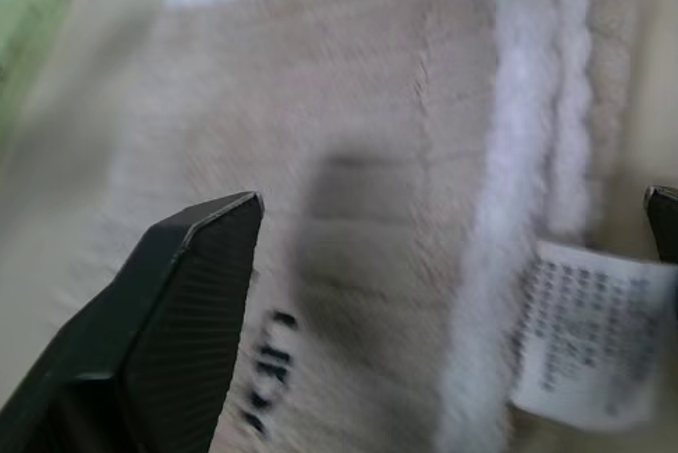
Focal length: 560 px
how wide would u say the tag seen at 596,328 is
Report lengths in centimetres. Measured across, the tag seen at 596,328 comes to 2.1 cm.
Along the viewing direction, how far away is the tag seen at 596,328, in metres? Relative to the camera, the tag seen at 596,328 sits at a depth of 0.087 m.
